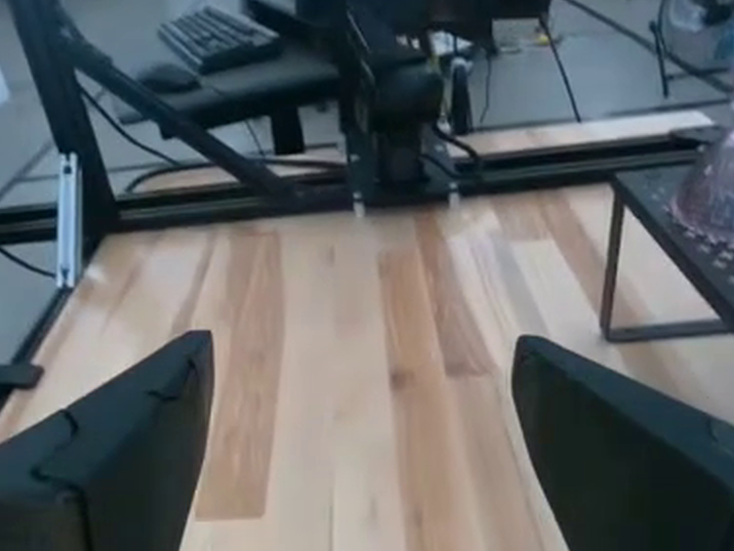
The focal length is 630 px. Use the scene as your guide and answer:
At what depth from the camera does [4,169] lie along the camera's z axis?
2815 mm

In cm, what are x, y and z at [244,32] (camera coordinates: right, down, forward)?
(-22.1, -43.8, 111.7)

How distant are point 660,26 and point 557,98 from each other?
72.2cm

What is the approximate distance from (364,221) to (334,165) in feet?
0.478

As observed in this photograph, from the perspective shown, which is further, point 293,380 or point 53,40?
point 53,40

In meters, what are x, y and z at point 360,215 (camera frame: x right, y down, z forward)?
(-0.010, -0.068, 0.726)

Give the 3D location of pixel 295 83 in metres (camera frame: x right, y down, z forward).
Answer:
(-0.114, -0.303, 0.989)

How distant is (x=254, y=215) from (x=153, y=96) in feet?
0.577

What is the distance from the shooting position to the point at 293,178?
76.3 centimetres

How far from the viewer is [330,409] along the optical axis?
0.481 metres

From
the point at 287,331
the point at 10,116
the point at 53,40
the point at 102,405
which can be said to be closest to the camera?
the point at 102,405

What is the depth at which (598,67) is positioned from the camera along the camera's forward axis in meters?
3.626

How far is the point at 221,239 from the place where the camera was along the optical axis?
709mm

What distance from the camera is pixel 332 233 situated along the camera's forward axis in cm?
70.1

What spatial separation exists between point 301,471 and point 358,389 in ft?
0.279

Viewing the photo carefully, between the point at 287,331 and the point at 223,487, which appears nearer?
the point at 223,487

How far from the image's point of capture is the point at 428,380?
501mm

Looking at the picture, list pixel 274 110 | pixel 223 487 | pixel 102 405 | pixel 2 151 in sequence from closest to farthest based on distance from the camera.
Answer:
pixel 102 405 → pixel 223 487 → pixel 274 110 → pixel 2 151

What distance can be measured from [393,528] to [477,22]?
35.8 centimetres

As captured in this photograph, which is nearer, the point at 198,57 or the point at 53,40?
the point at 53,40

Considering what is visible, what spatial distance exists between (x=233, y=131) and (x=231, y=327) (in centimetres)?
51.0

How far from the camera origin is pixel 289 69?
101.7 centimetres

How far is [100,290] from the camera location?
641 mm
